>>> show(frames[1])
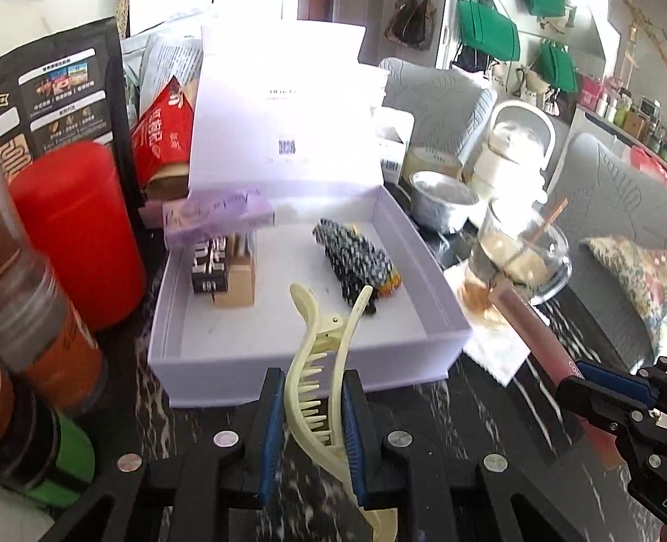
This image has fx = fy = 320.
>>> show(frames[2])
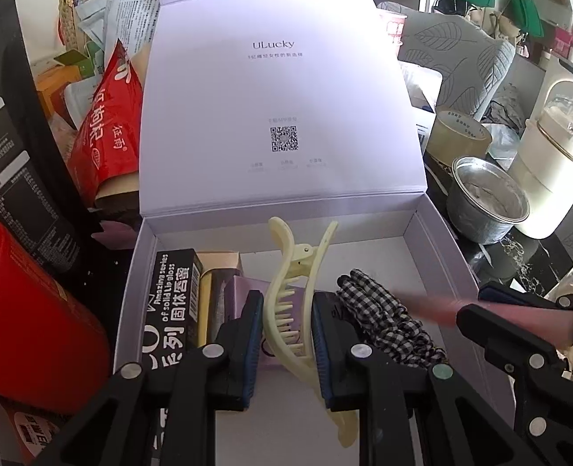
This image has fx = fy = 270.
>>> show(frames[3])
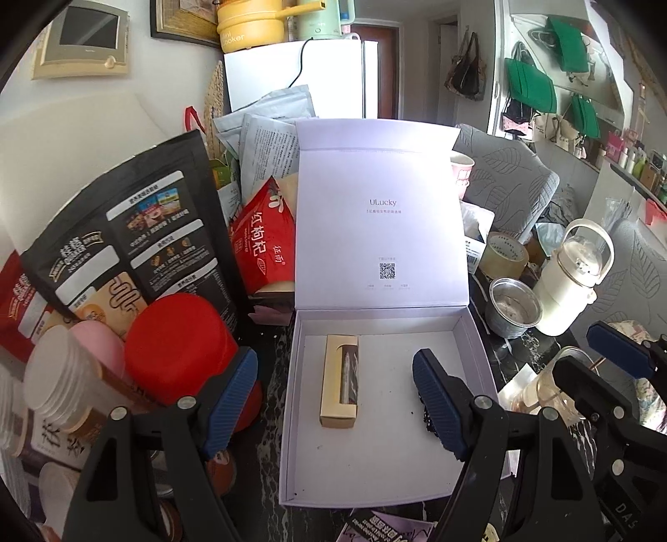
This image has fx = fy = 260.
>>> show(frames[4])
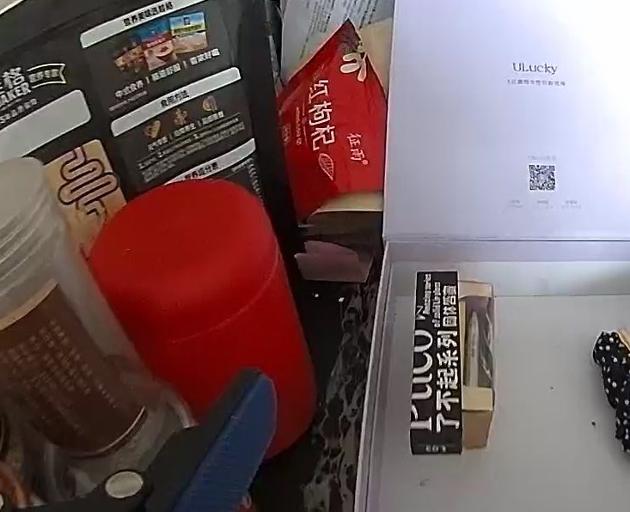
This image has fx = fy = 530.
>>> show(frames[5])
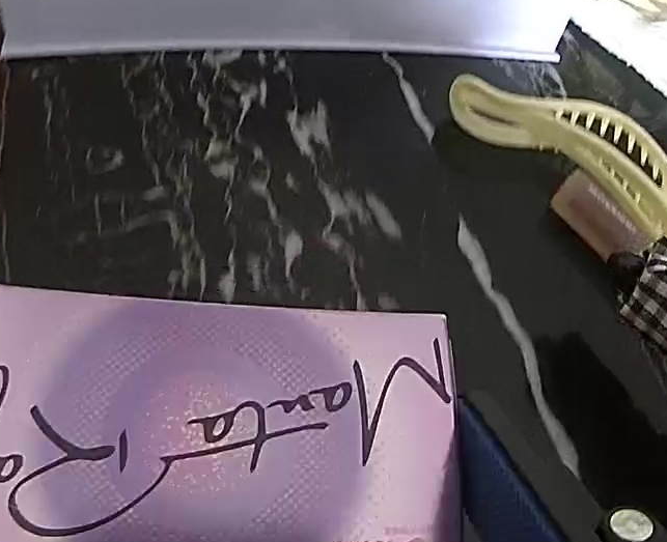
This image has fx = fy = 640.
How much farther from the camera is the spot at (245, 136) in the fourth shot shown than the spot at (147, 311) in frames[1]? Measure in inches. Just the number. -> 2.8
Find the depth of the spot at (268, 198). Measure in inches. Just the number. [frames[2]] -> 7.4
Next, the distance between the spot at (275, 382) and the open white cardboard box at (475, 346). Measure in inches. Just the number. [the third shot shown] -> 10.0
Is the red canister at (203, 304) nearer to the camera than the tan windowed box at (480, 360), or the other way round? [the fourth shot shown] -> red canister
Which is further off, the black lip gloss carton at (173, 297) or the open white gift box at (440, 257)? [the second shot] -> open white gift box
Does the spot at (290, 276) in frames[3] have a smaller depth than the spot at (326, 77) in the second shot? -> no
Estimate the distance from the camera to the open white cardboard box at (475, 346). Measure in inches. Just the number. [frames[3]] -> 10.7
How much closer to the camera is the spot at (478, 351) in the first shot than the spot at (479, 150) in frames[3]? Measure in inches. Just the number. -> 13.4
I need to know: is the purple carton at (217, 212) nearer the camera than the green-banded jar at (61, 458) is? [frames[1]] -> no
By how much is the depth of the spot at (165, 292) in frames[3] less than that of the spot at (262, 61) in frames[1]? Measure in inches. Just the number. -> 5.4
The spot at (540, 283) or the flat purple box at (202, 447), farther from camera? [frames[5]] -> spot at (540, 283)
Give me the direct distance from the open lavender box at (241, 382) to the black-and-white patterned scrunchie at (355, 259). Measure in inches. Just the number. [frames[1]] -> 5.5
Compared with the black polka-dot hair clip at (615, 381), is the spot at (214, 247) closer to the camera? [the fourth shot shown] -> yes
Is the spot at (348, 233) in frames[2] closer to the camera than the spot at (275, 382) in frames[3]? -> yes
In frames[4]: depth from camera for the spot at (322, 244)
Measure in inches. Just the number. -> 16.1
